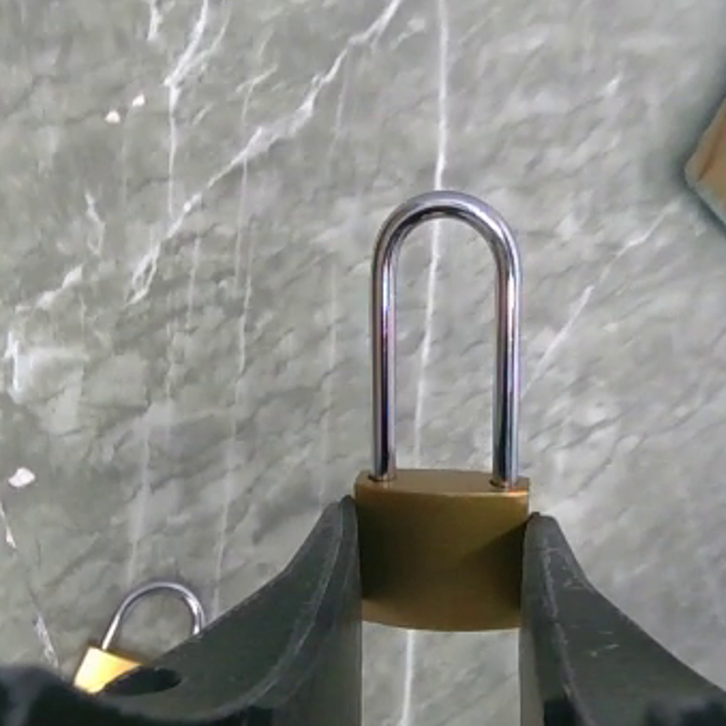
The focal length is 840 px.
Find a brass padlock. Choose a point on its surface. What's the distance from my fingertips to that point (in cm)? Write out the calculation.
Where the fingertips would meet: pixel (456, 531), depth ≈ 14.9 cm
Brass padlock: pixel (442, 532), depth ≈ 13.8 cm
Forward = object depth - fingertip depth = 13.8 - 14.9 = -1.1 cm
Right of the fingertips ≈ -0.2 cm
Down from the fingertips ≈ -0.1 cm
Total distance = sqrt(forward^2 + right^2 + down^2) = sqrt((-1.1)^2 + (-0.2)^2 + (-0.1)^2) = 1.1 cm
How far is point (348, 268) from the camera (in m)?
0.32
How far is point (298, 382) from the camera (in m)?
0.31
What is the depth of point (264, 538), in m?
0.30
